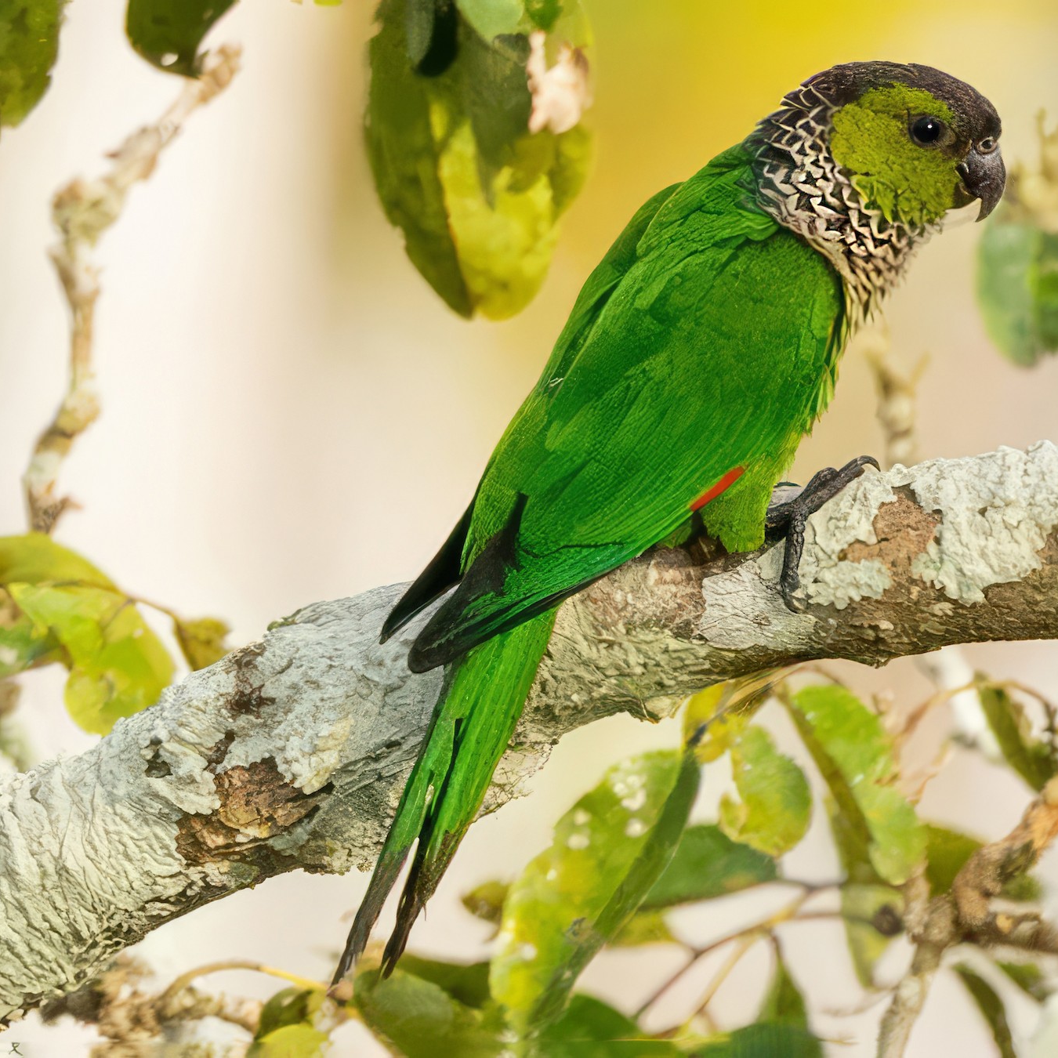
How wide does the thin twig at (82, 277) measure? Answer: 1.2 cm
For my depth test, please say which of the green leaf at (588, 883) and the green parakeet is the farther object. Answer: The green leaf
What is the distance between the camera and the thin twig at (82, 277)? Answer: 38.9 cm
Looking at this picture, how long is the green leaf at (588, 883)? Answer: 7.6 cm
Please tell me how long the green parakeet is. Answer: 19.4 cm
